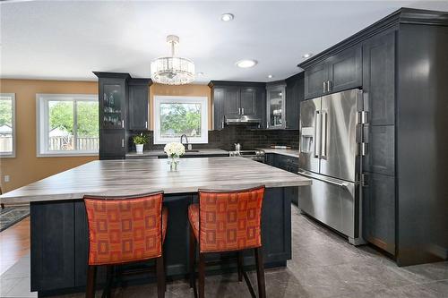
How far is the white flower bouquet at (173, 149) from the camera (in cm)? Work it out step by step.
Edges: (163, 149), (185, 149)
Real size ≈ 22.2 cm
Size in the image = 185 - 163 = 22 px
Focal length ≈ 240 px
Distance = focal length × real size / size in the image = 240 × 22.2 / 22 = 242.2 cm
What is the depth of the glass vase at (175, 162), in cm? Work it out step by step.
Edges: (174, 155), (173, 171)
Real size ≈ 16.8 cm
Size in the image = √((174 - 173)² + (171 - 155)²) = 16 px
Distance = focal length × real size / size in the image = 240 × 16.8 / 16 = 252.0 cm
